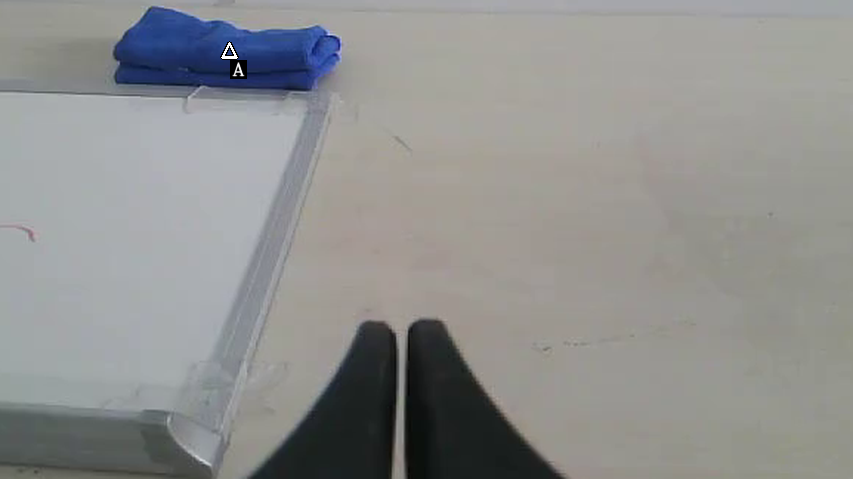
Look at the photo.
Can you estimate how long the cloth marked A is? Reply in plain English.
Looks like 16.4 centimeters.
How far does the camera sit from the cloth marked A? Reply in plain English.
Approximately 53.4 centimeters.
